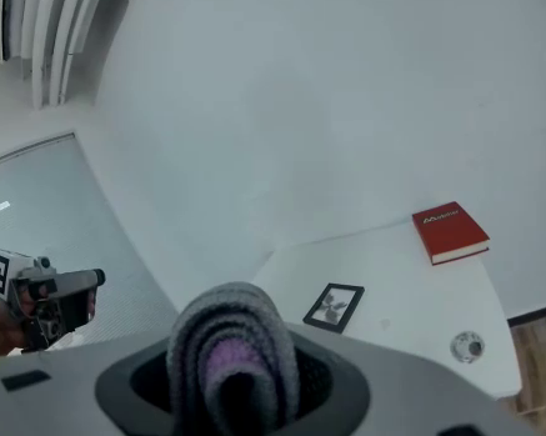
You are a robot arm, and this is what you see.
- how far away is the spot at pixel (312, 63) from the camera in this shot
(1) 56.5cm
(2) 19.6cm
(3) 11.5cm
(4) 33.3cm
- (1) 56.5cm
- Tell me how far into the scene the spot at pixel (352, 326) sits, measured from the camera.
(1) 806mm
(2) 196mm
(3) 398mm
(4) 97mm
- (3) 398mm
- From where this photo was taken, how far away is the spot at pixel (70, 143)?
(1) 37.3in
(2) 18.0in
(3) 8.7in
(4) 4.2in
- (1) 37.3in
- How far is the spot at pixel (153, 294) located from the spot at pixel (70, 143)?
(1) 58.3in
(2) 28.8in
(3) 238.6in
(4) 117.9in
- (1) 58.3in
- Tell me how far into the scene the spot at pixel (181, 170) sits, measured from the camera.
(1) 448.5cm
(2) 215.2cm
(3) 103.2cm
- (3) 103.2cm
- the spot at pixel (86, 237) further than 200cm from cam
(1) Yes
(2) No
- (2) No
